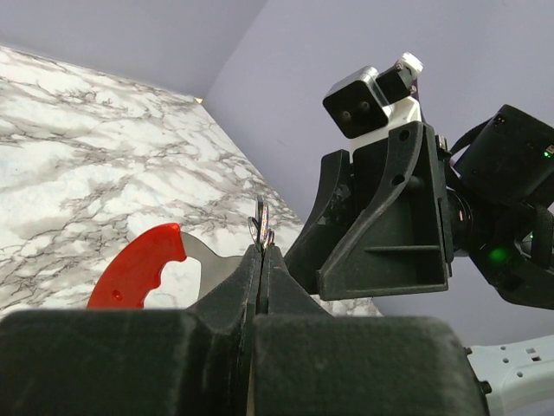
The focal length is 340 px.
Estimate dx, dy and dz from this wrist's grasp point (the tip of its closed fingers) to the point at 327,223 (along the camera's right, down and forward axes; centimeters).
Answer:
(3.7, -1.2, 6.6)

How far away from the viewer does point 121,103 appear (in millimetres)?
620

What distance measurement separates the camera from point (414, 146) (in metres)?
0.191

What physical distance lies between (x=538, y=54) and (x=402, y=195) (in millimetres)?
594

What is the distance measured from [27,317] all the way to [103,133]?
56.1cm

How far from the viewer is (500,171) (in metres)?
0.238

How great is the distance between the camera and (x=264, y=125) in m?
0.841

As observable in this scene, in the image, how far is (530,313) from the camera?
0.625 metres

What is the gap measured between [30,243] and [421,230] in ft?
1.138

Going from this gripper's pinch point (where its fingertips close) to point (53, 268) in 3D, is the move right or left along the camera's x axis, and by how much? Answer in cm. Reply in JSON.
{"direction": "left", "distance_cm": 21.0}

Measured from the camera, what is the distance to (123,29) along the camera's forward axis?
63.1 cm

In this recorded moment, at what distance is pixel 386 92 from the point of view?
9.29 inches

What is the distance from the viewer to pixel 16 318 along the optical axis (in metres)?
0.034

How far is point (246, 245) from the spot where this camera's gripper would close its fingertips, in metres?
0.412

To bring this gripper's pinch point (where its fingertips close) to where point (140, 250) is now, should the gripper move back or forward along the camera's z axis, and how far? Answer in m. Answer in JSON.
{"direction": "forward", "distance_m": 0.026}

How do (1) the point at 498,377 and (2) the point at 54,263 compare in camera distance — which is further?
(1) the point at 498,377

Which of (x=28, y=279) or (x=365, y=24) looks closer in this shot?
(x=28, y=279)

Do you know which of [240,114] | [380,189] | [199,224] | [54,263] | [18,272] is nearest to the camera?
[380,189]

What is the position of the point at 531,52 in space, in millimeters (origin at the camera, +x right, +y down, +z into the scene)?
(435, -276, 580)

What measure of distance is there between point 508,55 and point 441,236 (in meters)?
0.591

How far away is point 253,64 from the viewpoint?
0.842 m

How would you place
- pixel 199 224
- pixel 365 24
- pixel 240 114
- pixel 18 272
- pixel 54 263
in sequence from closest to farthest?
pixel 18 272 < pixel 54 263 < pixel 199 224 < pixel 365 24 < pixel 240 114

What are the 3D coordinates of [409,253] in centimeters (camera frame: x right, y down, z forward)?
(7.2, 2.3, 18.8)

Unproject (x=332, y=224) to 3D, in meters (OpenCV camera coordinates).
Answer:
(0.034, 0.008, 0.217)

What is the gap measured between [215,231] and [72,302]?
9.63 inches

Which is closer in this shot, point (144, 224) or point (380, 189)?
point (380, 189)

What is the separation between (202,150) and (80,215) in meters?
0.348
